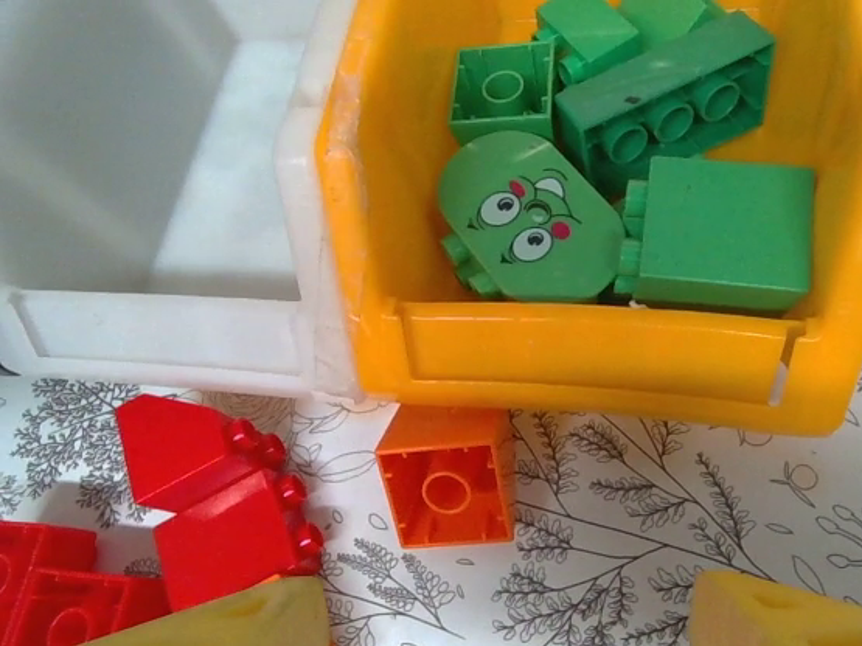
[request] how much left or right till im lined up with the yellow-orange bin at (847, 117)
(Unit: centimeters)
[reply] 7 cm to the right
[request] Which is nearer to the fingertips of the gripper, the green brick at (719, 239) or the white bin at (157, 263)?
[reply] the green brick
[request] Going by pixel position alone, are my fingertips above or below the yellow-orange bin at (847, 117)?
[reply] below
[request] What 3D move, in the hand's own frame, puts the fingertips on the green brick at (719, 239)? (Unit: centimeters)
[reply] 5 cm to the right, then 4 cm up, then 7 cm forward
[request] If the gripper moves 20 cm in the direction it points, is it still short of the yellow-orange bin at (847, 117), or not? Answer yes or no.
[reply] no
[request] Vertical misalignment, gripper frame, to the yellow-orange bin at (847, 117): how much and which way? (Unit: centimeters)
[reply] 7 cm up
